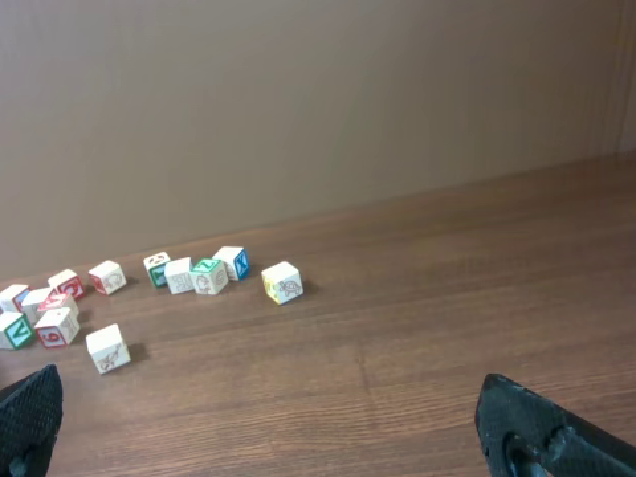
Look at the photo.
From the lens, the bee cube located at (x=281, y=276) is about 446mm away.
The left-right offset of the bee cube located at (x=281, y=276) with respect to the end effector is 9mm right.
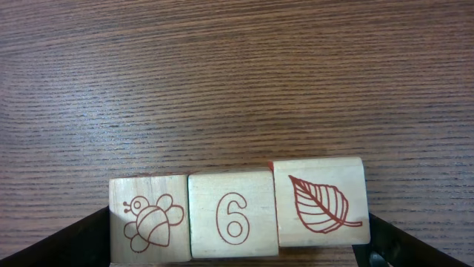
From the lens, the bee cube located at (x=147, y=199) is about 83mm away.
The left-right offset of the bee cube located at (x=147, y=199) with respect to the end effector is 30mm left.
